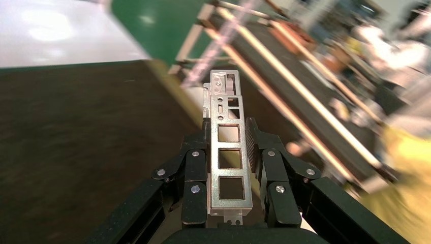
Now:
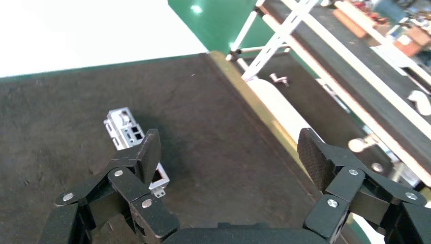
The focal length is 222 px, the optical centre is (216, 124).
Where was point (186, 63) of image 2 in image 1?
[122, 69]
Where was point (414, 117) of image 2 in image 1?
[334, 121]
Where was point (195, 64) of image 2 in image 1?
[132, 70]
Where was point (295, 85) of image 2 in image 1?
hidden
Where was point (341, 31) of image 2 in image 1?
[277, 46]
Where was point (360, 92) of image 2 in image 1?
[292, 100]
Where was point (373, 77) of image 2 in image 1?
[301, 87]
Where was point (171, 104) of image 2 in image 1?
[103, 110]
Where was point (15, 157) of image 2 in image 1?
out of view
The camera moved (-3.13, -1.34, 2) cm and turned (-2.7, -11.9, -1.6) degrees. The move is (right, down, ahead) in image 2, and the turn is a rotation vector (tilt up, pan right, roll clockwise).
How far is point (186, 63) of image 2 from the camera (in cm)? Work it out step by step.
Same point in image 1: (122, 69)
Lens distortion: small
Corrected for the turn = (122, 69) rotated by (2.7, 11.9, 1.6) degrees = (173, 60)
Parallax in x = 173 - 186 = -13 px
Pixels from centre = 173 - 216 = -43 px
Depth = (focal length × move right - pixels from centre × move ahead) / parallax = (222 × (-3.13) - (-43) × 2) / (-13) = (-694.86 - (-86)) / (-13) = -608.86 / (-13) = 46.8 cm
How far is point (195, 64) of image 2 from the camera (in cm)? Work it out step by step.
Same point in image 1: (132, 70)
Lens distortion: small
Corrected for the turn = (132, 70) rotated by (2.7, 11.9, 1.6) degrees = (182, 60)
Parallax in x = 182 - 195 = -13 px
Pixels from centre = 182 - 216 = -34 px
Depth = (focal length × move right - pixels from centre × move ahead) / parallax = (222 × (-3.13) - (-34) × 2) / (-13) = (-694.86 - (-68)) / (-13) = -626.86 / (-13) = 48.2 cm
